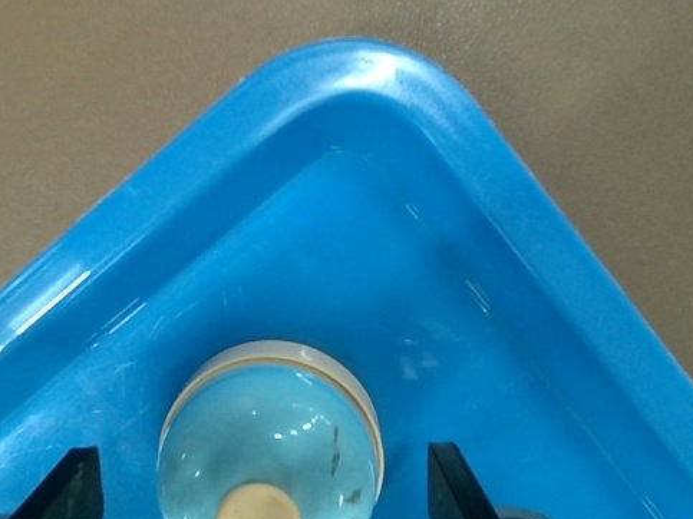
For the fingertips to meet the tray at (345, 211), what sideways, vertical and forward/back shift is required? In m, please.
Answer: Right: 0.023m, up: 0.072m, forward: 0.005m.
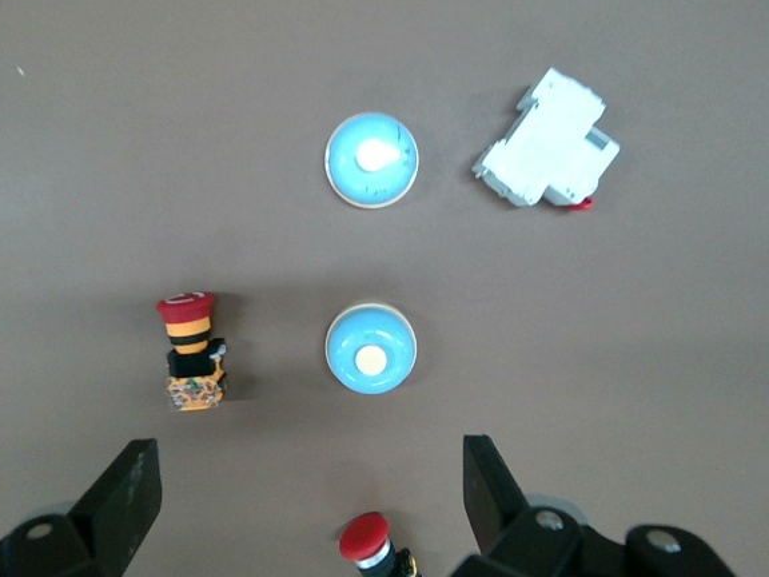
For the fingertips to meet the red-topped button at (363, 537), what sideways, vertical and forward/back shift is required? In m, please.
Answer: Right: 0.026m, down: 0.156m, forward: 0.176m.
